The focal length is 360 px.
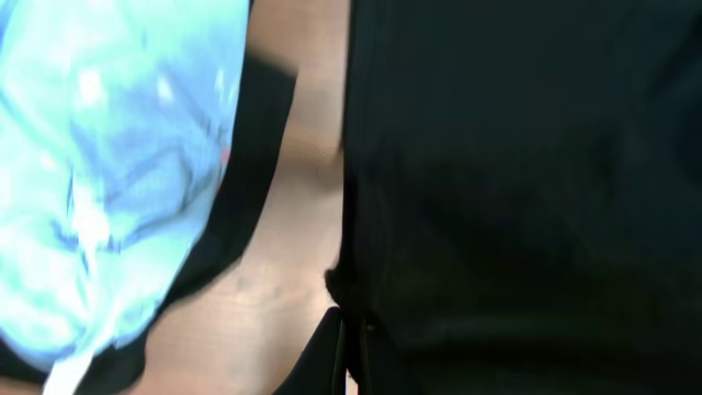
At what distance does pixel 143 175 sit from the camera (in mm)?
291

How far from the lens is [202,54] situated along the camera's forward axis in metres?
0.276

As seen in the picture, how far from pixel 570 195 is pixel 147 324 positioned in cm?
41.5

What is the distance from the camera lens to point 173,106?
281 millimetres

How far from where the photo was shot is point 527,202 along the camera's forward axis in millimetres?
314

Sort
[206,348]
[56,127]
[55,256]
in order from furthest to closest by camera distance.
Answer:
[206,348] > [55,256] > [56,127]

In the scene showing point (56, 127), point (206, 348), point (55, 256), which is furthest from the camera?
point (206, 348)

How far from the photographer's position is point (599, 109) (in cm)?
32.4

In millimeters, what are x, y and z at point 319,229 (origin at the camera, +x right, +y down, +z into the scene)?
(-32, 31, 349)

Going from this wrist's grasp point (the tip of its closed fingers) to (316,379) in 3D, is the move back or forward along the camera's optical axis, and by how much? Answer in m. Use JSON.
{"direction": "back", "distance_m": 0.037}

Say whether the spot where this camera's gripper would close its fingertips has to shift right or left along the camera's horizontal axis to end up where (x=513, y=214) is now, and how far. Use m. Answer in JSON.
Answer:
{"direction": "right", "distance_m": 0.142}

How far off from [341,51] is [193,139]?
0.144m

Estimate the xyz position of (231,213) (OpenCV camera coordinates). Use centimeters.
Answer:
(-11.1, 1.4, 32.9)

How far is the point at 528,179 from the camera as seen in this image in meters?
0.317

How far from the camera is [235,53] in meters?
0.282

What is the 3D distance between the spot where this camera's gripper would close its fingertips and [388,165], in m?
0.231

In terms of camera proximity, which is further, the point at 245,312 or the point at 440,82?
the point at 245,312

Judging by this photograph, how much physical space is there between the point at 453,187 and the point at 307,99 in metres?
0.148

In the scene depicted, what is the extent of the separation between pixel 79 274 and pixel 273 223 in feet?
0.585

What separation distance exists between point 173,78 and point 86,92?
0.214 feet

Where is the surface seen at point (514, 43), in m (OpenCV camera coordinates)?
(0.145, -0.139, 0.316)

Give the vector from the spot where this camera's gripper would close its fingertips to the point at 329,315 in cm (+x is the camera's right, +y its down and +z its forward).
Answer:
(-0.5, -0.5, -0.9)

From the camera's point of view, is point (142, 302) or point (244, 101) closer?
point (244, 101)

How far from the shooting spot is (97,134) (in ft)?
0.914

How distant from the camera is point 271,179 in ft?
1.074

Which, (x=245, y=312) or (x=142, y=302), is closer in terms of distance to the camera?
(x=142, y=302)

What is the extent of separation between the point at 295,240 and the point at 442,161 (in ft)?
0.518
